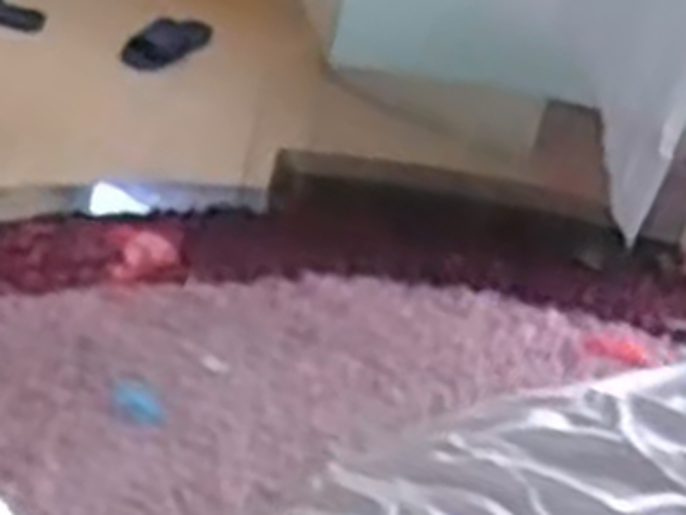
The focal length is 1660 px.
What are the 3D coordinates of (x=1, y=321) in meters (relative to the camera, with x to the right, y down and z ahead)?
(-0.500, 0.094, 2.397)

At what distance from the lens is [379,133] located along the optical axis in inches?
116.50

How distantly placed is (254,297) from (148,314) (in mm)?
182

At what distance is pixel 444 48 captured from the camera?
8.674ft

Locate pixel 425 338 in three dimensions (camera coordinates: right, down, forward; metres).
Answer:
(0.125, 0.124, 2.577)

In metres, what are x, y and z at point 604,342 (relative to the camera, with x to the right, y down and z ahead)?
(0.410, 0.134, 2.667)

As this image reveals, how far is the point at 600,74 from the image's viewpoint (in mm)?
2631

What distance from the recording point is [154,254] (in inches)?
102.89

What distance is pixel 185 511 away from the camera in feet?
7.110

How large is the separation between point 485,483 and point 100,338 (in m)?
1.017

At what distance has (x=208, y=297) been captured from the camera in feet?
8.414

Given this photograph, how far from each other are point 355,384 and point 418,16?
59.8 centimetres

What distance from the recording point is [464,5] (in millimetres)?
2592

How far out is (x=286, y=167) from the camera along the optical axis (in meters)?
2.747

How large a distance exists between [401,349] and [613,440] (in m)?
0.950

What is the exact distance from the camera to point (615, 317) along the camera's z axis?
8.949ft
